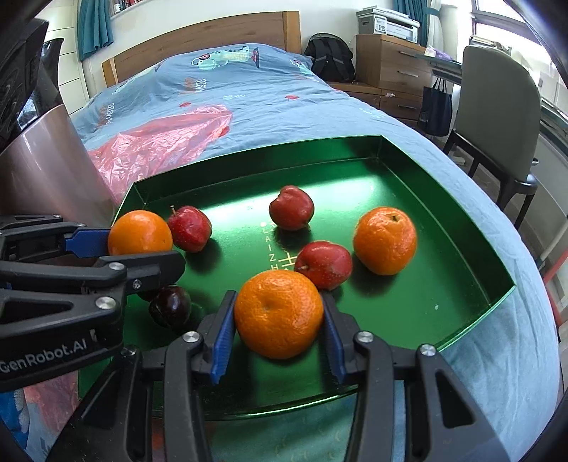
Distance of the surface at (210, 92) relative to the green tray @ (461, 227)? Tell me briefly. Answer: It's about 0.910 meters.
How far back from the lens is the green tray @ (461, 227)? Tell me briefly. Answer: 0.134 meters from the camera.
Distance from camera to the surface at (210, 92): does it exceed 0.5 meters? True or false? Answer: true
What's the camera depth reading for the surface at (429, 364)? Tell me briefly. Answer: Close to 0.053 meters.
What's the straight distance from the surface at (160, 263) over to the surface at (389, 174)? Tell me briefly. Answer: Looks like 0.233 meters.
